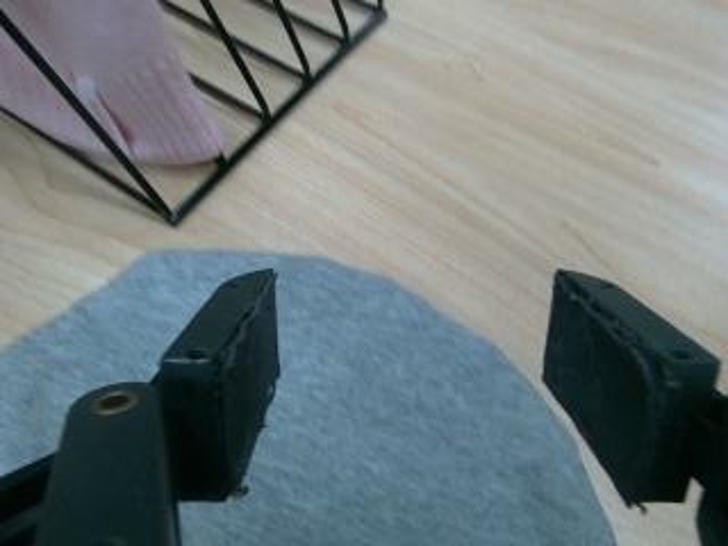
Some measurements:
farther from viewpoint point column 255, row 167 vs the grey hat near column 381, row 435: point column 255, row 167
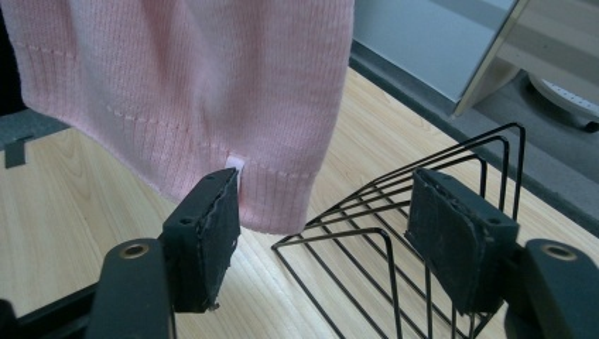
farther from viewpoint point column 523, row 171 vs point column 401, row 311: point column 523, row 171
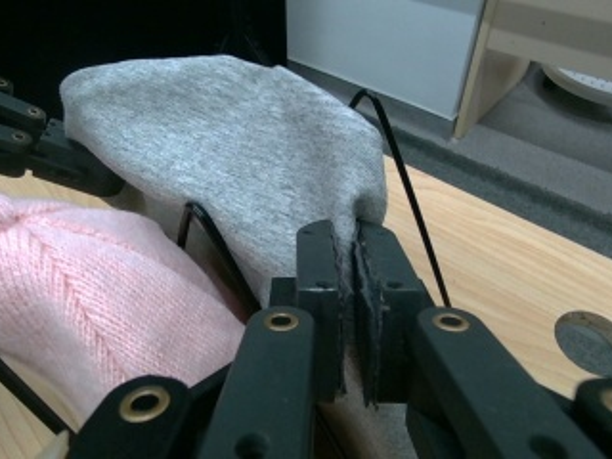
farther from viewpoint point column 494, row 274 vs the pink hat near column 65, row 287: point column 494, row 274
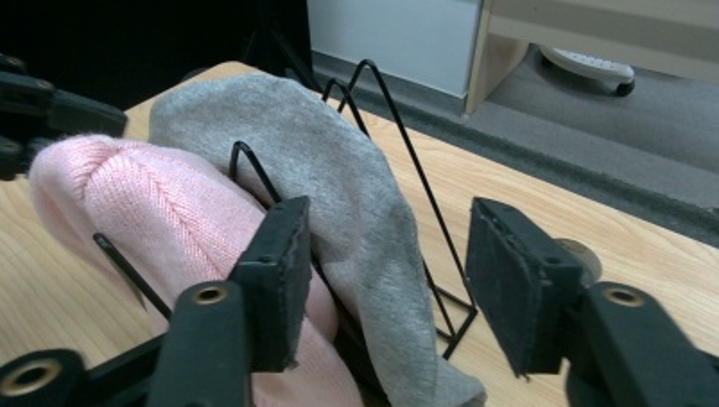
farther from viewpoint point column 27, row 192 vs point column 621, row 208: point column 621, row 208
